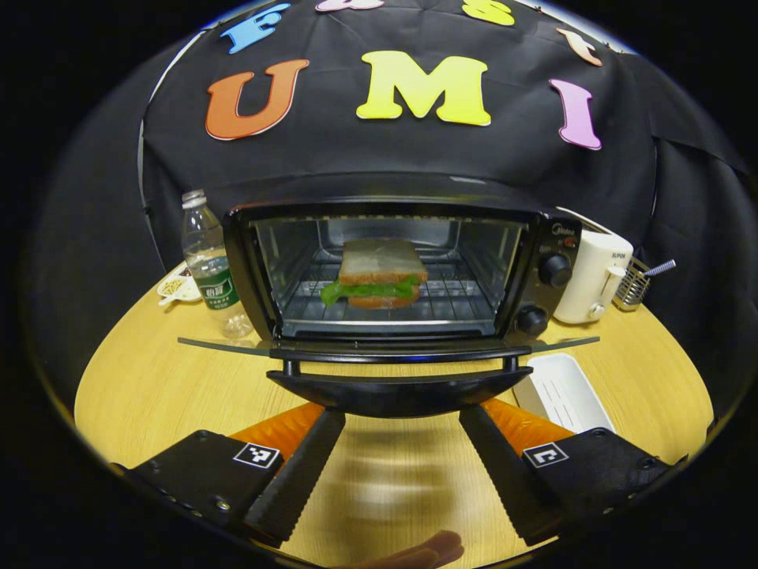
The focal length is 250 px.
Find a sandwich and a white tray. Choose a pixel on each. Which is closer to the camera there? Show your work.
Sandwich: pixel (380, 273), depth ≈ 26.5 cm
White tray: pixel (563, 391), depth ≈ 22.1 cm
Depths: 22.1 < 26.5
Closer: white tray
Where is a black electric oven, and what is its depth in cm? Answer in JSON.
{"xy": [543, 238], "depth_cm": 19.1}
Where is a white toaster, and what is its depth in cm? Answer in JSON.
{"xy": [595, 273], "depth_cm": 26.0}
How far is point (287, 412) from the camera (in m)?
0.107
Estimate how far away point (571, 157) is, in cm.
48.8
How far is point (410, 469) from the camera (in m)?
0.160
